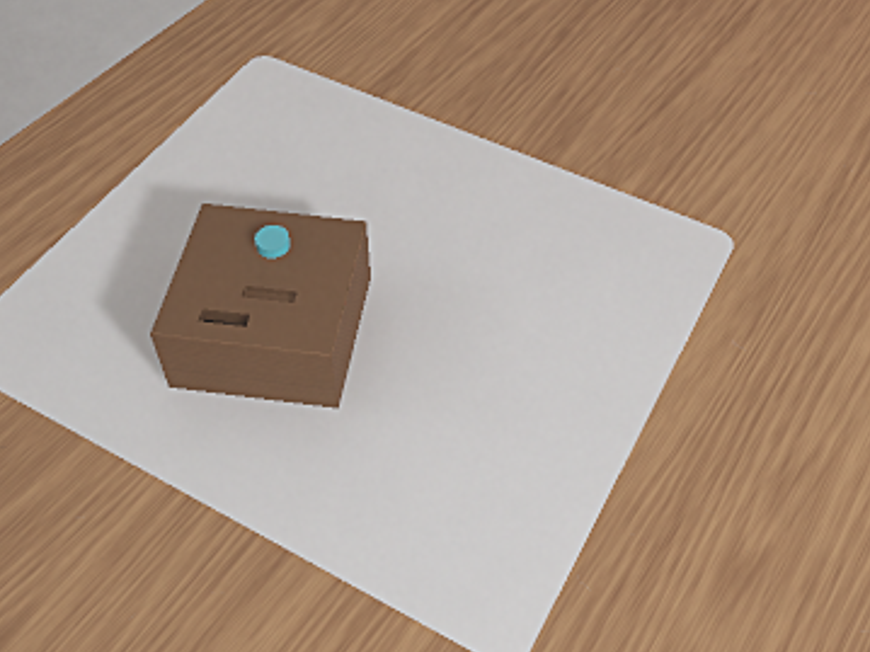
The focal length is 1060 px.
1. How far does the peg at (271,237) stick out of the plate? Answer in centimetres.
0.7 cm
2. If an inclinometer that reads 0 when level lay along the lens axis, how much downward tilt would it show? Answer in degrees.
53 degrees
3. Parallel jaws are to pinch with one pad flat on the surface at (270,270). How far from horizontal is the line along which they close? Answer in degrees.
89 degrees
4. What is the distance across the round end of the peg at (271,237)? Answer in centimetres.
1.9 cm
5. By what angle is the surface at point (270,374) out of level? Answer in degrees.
90 degrees
